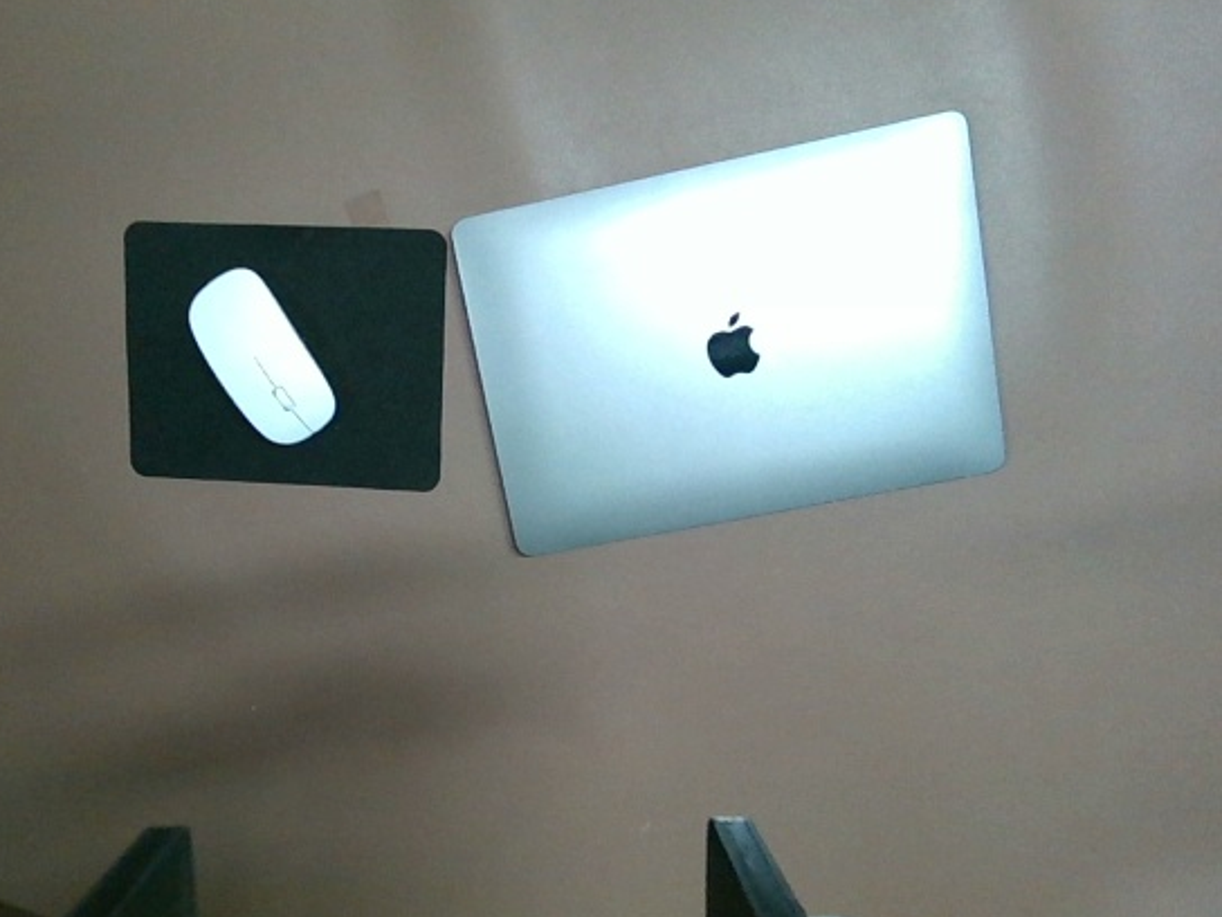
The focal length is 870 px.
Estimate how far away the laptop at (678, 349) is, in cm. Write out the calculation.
True size: about 30.2 cm
Opposite edges: (484, 388), (984, 288)
Size in pixels = sqrt((984 - 484)^2 + (388 - 288)^2) = 510 px
Distance from the camera = focal length * true size / size in pixels = 870 * 30.2 / 510 = 51.5 cm
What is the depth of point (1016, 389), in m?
0.52
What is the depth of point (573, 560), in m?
0.56
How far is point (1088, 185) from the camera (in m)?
0.50
